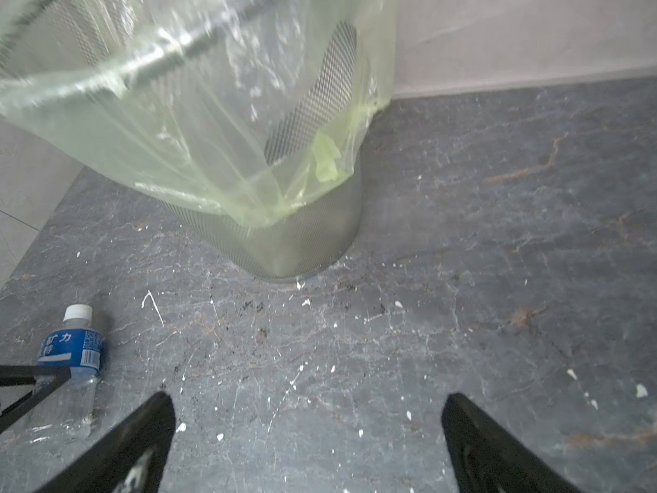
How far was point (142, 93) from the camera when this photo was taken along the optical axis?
105mm

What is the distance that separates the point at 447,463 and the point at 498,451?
24.0cm

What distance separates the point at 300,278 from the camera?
0.358m

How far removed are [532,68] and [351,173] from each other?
1.391 feet

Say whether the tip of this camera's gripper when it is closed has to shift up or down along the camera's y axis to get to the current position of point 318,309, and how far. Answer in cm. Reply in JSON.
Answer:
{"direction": "down", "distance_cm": 2.2}

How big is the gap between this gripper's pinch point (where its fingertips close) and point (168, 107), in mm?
122

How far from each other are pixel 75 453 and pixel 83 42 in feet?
1.412

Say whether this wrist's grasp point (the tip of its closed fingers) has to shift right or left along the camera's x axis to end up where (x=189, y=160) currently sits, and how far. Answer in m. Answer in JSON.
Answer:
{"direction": "left", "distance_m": 0.065}

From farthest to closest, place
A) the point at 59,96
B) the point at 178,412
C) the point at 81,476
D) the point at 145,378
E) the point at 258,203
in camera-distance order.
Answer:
the point at 145,378 → the point at 178,412 → the point at 258,203 → the point at 59,96 → the point at 81,476

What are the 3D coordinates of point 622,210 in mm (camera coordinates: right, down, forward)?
(322, -38, 328)

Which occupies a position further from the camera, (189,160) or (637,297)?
(637,297)

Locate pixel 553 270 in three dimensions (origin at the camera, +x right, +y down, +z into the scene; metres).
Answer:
(0.240, 0.024, 0.313)

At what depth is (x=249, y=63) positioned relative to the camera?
11.8 cm

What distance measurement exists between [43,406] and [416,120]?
670 mm

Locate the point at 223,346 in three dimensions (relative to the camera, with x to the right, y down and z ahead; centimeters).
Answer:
(-13.5, 11.9, 34.5)

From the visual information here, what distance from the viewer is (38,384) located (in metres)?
0.295

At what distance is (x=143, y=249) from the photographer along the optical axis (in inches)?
17.59

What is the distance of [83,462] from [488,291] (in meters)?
0.344

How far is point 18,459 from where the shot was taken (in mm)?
330

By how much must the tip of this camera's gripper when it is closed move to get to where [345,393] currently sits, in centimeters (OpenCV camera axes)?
(2.5, 9.6, 20.2)

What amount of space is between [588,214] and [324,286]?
12.23 inches

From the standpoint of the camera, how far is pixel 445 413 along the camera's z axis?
3.79 inches

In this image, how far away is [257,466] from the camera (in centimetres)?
28.1

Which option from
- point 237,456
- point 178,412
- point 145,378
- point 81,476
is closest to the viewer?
point 81,476

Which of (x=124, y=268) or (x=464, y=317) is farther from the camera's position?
(x=124, y=268)

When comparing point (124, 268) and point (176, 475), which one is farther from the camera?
point (124, 268)

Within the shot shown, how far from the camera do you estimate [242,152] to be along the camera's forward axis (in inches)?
5.79
